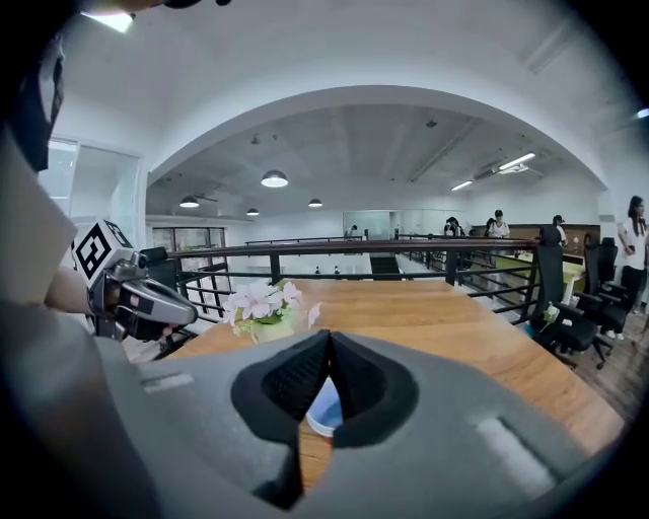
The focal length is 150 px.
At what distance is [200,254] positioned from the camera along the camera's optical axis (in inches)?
48.86

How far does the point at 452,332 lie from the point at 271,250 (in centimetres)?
110.8

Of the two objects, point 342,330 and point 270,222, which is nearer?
point 342,330

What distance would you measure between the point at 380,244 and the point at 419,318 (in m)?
0.579

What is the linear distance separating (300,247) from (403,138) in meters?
4.011

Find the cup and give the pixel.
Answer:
(322, 406)

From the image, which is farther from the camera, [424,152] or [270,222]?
[270,222]

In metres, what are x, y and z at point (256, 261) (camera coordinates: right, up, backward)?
(-2.919, -0.232, -5.893)

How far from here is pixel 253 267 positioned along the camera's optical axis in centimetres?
593.0

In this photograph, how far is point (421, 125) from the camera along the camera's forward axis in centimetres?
243.5

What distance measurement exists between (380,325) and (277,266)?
89.6 cm

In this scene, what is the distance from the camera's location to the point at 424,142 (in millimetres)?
3028

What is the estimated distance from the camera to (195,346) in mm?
314

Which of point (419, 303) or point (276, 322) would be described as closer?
point (276, 322)

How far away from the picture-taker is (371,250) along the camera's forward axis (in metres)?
0.973

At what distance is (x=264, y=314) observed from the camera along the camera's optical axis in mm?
290

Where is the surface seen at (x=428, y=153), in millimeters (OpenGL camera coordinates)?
(2898, 2942, -3487)

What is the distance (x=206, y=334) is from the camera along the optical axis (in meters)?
0.377
